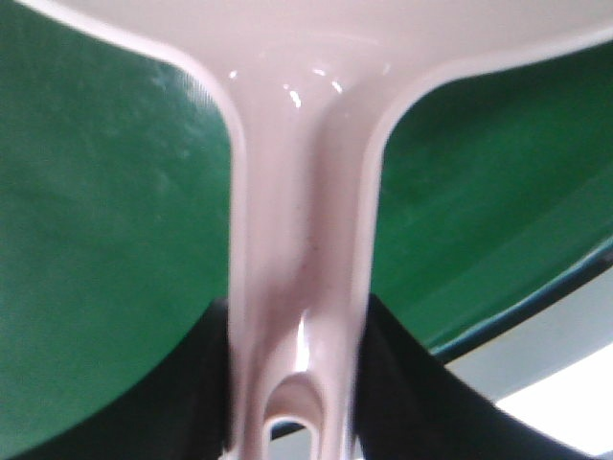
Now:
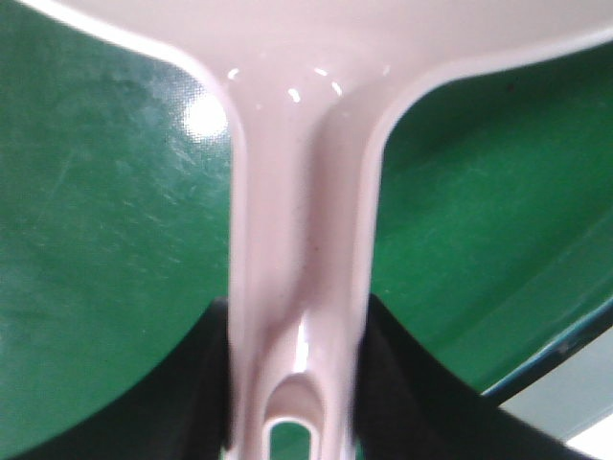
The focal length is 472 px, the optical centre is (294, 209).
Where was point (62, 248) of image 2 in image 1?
[76, 114]
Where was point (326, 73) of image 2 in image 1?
moved
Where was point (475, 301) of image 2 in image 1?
[522, 195]
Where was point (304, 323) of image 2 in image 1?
moved
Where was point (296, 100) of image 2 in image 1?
moved
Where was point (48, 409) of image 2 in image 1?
[52, 306]
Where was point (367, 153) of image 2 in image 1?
moved
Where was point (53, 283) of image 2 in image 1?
[63, 157]
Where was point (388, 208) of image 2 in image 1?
hidden
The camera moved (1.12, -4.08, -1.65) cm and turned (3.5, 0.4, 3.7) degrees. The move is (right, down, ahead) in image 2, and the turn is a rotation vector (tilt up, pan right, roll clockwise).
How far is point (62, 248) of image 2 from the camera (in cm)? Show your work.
Match in image 1: (76, 114)
Lens distortion: small
Without the rotation = (76, 114) rotated by (-3.5, -0.4, -3.7) degrees = (69, 158)
Disparity in y = 158 - 248 = -90 px
Pixels from centre = 158 - 209 = -51 px
Depth = (focal length * move down - pixels from centre * move ahead) / disparity = (472 * (-4.08) - (-51) * (-1.65)) / (-90) = (-1925.76 - 84.15) / (-90) = -2009.91 / (-90) = 22.3 cm
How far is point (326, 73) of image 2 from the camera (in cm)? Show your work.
Match in image 1: it moved, so can't triangulate
Depth by eye: about 11.4 cm
